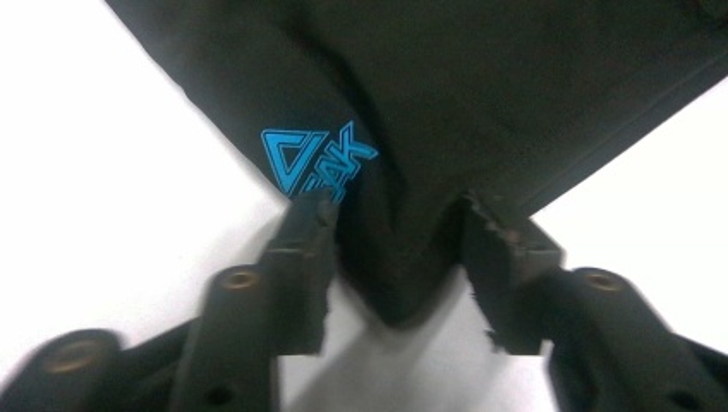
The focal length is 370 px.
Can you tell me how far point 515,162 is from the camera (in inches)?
4.13

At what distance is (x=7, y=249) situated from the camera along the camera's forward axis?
104 mm

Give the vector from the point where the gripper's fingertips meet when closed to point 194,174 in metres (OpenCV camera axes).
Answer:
(-0.061, -0.017, 0.000)

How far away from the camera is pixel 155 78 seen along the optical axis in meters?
0.107

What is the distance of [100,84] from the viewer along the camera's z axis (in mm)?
120

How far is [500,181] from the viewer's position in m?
0.103

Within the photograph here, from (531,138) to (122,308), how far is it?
4.94 inches

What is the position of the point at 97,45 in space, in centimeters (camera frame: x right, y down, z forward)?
(-9.0, -5.4, 12.4)

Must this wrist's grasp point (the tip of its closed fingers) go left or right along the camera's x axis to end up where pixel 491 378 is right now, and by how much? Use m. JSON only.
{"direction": "right", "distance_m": 0.025}

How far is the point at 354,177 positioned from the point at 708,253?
0.369 feet

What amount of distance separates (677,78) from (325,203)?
0.395 ft

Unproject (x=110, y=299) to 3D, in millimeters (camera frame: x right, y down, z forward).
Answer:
(-70, 26, 102)

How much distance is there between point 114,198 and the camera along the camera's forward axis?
0.110 m

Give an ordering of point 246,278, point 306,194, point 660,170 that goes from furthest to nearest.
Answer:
1. point 660,170
2. point 306,194
3. point 246,278

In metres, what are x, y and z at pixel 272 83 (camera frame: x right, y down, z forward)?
(-0.027, -0.036, 0.108)

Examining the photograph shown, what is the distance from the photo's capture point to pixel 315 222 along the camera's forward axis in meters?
0.082

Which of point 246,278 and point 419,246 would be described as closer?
point 246,278

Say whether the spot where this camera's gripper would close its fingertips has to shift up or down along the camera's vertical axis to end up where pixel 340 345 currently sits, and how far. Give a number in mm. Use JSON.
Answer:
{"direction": "down", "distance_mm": 31}

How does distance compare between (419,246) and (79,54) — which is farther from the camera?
(79,54)

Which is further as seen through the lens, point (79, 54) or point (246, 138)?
point (79, 54)

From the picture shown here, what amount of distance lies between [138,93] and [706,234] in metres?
0.185

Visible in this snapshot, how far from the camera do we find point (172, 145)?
11.6 cm

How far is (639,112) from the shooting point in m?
0.112

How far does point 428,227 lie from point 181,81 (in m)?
0.082

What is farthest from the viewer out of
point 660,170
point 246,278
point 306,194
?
point 660,170

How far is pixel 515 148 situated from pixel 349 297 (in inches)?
2.51

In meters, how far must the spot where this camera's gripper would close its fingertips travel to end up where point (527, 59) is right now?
0.072
